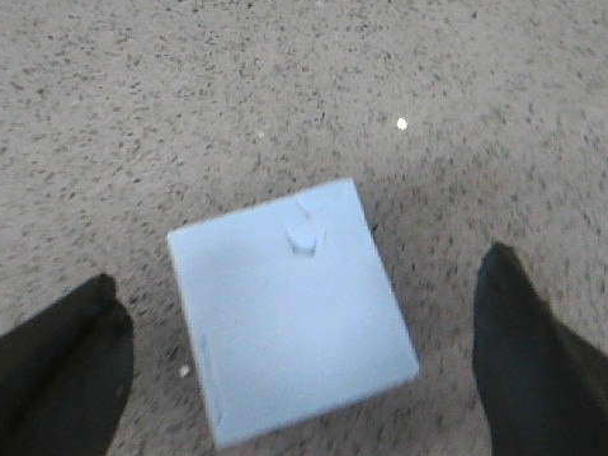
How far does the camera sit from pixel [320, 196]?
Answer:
about 0.195 m
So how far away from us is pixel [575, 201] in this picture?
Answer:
about 0.257 m
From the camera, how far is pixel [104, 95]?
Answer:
about 0.264 m
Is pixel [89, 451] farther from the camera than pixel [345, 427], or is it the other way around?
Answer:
pixel [345, 427]
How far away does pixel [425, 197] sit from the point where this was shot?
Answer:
about 0.256 m
